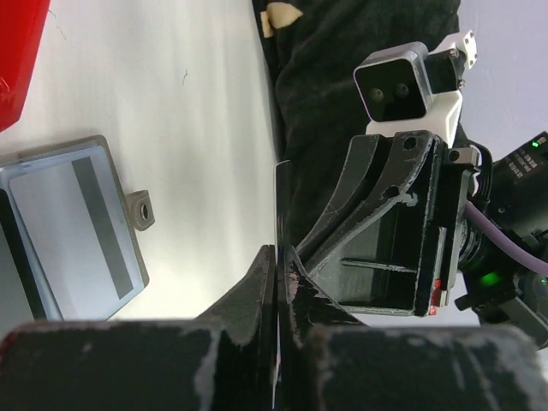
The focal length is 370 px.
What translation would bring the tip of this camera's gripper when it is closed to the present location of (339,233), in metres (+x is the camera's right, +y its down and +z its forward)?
(0.031, -0.005, 0.034)

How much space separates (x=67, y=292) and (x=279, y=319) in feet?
0.503

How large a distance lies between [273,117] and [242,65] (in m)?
0.120

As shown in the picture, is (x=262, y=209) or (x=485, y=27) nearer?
(x=262, y=209)

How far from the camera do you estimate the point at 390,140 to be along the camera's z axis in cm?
22.6

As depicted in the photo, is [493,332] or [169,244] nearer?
[493,332]

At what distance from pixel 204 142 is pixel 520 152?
10.12 inches

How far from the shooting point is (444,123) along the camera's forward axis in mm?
223

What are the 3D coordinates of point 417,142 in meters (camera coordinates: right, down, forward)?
(0.082, -0.036, 0.208)

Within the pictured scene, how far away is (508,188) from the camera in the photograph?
0.788 ft

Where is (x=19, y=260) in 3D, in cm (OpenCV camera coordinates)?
(-11.2, 2.4, 16.3)

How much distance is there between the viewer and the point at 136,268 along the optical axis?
239 millimetres

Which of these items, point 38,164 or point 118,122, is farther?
point 118,122

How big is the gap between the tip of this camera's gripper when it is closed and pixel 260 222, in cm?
33.9

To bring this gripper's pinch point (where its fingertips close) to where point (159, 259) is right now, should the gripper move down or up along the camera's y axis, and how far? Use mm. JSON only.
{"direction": "down", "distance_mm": 21}

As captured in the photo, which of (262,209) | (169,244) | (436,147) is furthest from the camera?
(262,209)

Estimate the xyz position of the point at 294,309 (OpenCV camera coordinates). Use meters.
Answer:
(0.005, 0.023, 0.082)

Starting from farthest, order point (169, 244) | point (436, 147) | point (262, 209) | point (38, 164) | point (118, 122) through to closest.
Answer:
point (262, 209)
point (169, 244)
point (118, 122)
point (436, 147)
point (38, 164)

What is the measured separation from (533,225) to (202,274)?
0.856 ft

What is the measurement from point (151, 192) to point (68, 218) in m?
0.084

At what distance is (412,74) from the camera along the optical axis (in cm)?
22.0

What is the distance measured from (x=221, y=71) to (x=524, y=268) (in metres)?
0.330

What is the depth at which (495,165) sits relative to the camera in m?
0.255

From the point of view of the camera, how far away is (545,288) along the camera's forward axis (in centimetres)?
27.1

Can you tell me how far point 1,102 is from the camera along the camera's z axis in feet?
0.414

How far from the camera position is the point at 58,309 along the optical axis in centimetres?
18.3

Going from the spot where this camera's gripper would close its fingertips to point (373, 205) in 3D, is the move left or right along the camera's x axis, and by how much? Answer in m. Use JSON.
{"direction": "right", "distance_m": 0.051}
